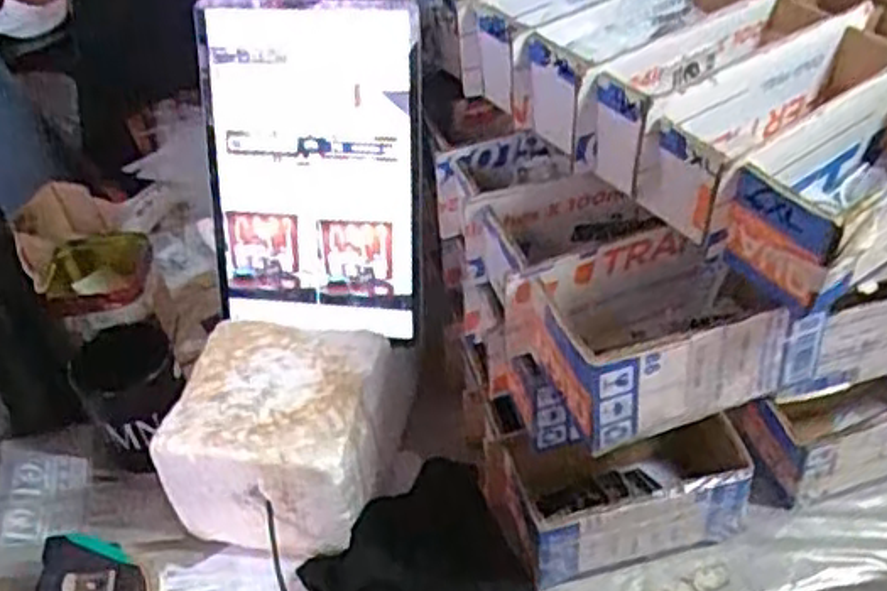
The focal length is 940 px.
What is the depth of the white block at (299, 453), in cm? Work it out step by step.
Opposite edges: (151, 442), (401, 442)
Actual size ≈ 18.9 cm
Size in the image = 401 - 151 = 250 px
Distance = focal length * actual size / size in the image = 940 * 18.9 / 250 = 71.1 cm
